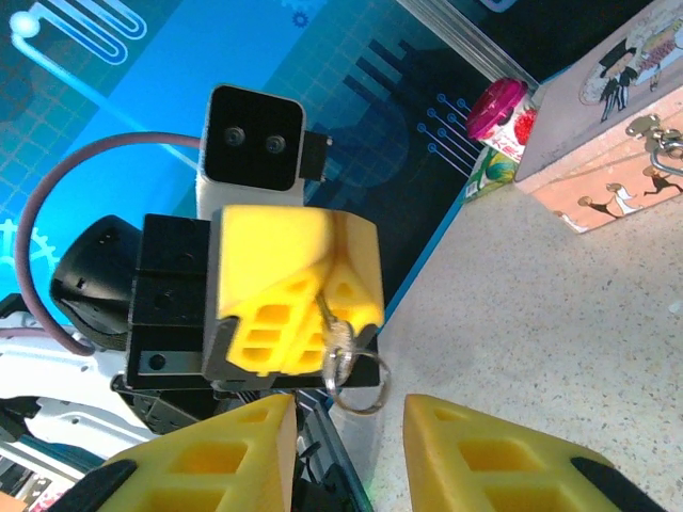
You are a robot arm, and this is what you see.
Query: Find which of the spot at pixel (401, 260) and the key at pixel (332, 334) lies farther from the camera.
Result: The spot at pixel (401, 260)
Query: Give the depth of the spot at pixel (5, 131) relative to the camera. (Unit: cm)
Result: 65.8 cm
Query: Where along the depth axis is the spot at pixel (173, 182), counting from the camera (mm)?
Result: 712 mm
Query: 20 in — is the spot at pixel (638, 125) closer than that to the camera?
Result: Yes
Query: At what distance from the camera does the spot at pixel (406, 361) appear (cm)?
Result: 57.4 cm
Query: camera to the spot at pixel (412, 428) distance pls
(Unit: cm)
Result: 8.1 cm
